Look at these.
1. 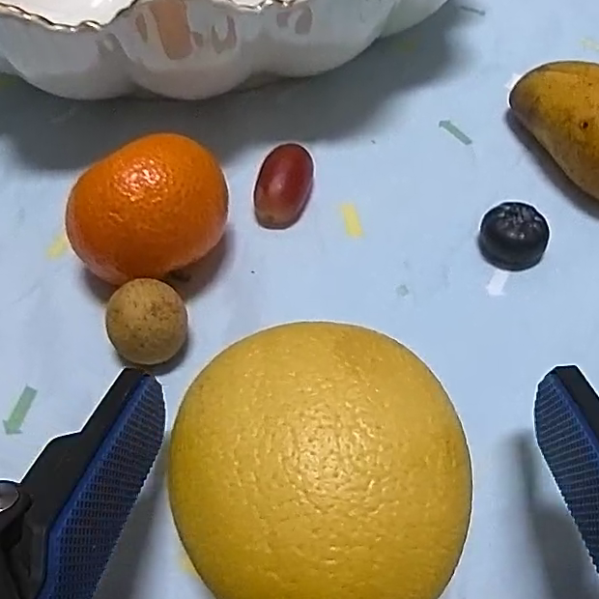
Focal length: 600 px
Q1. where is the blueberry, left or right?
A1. right

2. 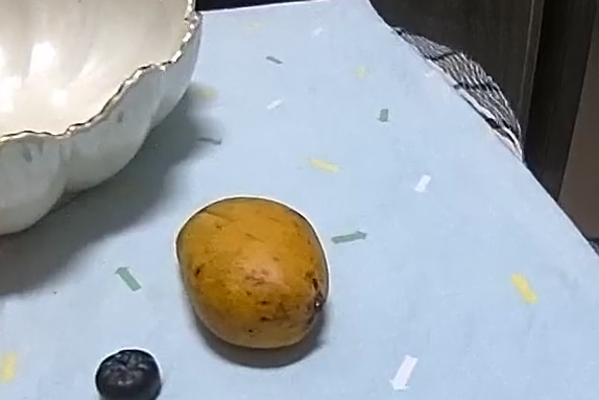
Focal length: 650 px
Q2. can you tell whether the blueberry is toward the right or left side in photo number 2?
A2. left

